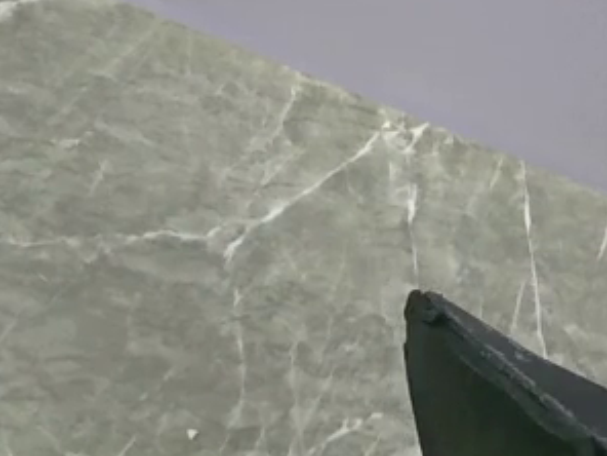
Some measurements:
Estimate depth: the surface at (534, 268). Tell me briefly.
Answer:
It's 23.9 in away.
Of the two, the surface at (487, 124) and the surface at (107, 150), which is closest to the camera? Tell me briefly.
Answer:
I'd say the surface at (107, 150).
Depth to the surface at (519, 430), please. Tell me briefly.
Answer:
I'd estimate 3.8 in.
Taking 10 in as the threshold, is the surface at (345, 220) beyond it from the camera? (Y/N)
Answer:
Y
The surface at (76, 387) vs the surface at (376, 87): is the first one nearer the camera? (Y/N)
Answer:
Y
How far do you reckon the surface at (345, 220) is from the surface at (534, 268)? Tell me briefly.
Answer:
That's roughly 6.0 in.
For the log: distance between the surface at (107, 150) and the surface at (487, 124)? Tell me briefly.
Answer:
It comes to 11.5 in.
